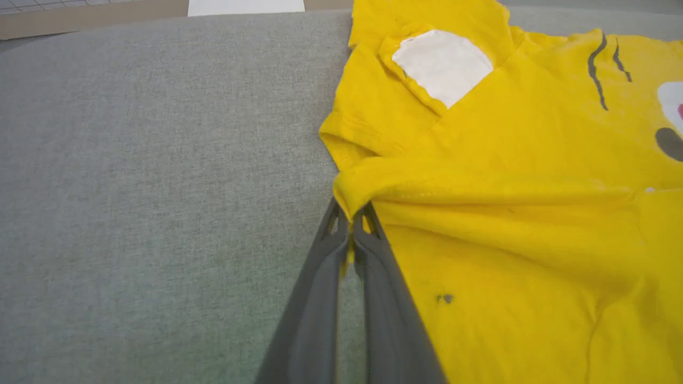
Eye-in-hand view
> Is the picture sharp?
Not entirely; it looks somewhat soft and hazy, especially near the bottom.
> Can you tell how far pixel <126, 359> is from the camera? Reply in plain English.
Its depth is about 107 millimetres.
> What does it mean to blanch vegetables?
Boil briefly, then cool in ice water
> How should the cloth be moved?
Grip it firmly and lift slowly
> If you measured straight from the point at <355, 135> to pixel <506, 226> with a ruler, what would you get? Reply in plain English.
Close to 90 millimetres.
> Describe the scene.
A dark two-fingered gripper is pinching the edge of a piece of yellow fabric with white patches and dark markings. The fabric lies partly folded on a plain grey surface. A bit of something white and a brownish strip show along the top edge.
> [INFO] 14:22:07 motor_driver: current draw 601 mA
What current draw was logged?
601 mA
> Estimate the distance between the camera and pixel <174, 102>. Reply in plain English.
Approximately 156 millimetres.
